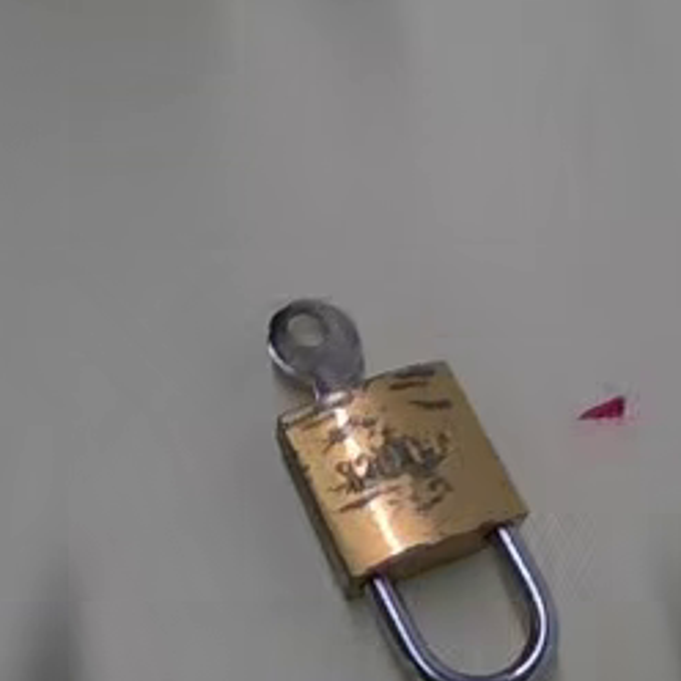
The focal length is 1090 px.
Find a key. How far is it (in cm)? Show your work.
Pixel: (311, 344)
Edge pixels: (271, 360), (358, 334)
Size in the image = sqrt((358 - 271)**2 + (360 - 334)**2) = 91 px
True size ~ 1.3 cm
Depth = focal length * true size / size in the image = 1090 * 1.3 / 91 = 15.6 cm
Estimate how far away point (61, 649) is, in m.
0.132
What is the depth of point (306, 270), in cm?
15.8
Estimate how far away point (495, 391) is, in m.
0.146
